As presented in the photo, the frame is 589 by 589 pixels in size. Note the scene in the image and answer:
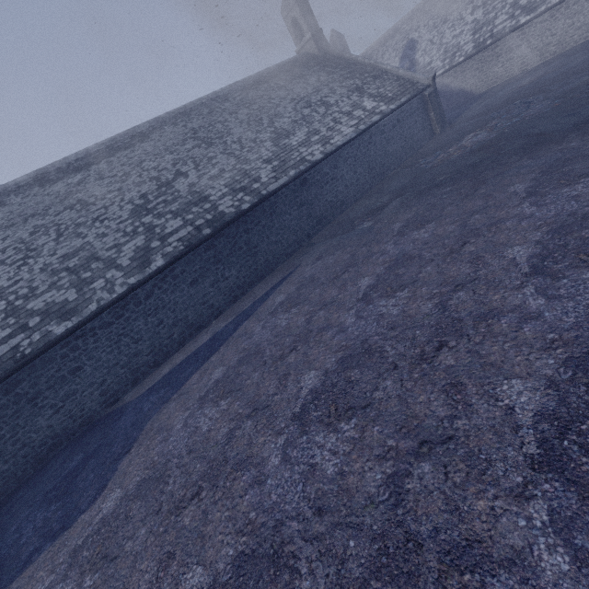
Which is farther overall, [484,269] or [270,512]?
[484,269]

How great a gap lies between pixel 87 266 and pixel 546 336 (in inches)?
507

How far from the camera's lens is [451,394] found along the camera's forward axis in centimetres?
399

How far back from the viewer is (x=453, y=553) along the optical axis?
2705mm

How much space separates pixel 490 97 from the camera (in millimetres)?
20469

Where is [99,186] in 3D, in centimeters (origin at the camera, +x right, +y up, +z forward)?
(-879, 489, 1330)

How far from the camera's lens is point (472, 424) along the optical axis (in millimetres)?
3527

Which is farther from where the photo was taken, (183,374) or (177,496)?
(183,374)

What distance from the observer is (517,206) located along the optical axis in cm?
698

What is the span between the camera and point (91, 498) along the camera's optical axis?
251 inches

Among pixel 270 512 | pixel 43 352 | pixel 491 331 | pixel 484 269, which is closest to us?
pixel 270 512

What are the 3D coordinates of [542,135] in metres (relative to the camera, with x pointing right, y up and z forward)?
(8.22, 5.26, 9.77)

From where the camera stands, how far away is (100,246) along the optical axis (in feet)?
36.8

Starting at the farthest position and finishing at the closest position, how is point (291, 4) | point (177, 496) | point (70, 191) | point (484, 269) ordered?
1. point (291, 4)
2. point (70, 191)
3. point (484, 269)
4. point (177, 496)

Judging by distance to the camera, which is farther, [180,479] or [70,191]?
[70,191]

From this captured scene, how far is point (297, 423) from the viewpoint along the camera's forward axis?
5008 mm

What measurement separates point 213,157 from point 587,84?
15.8m

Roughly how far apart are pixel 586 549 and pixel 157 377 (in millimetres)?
10477

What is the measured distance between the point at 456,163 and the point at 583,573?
13.3 metres

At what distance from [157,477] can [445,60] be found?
34.0 m

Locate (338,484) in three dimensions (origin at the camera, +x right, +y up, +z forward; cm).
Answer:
(56, -245, 379)

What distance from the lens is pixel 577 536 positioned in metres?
2.40

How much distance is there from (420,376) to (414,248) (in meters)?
4.48
